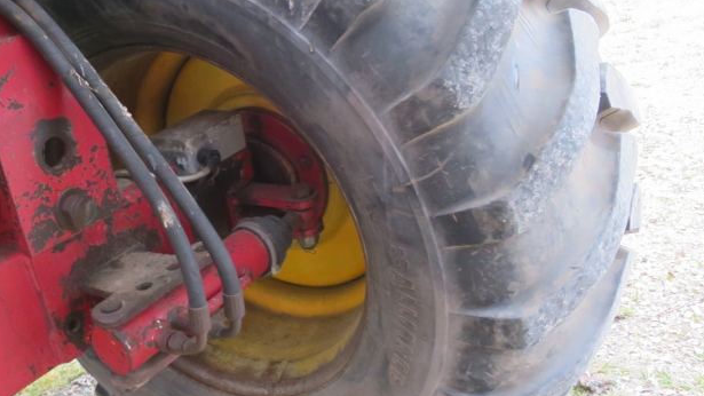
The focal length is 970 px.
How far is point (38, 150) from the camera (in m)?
1.28
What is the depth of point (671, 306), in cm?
197.7
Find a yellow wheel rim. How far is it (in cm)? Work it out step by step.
Position in the image: (302, 277)
Endpoints: (160, 53), (330, 359)
Size in the image = sqrt((330 - 160)^2 + (359 - 53)^2) = 350 px
Actual size ≈ 62.0 cm
Distance = focal length * actual size / size in the image = 970 * 62.0 / 350 = 171.8 cm
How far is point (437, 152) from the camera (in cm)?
118.4
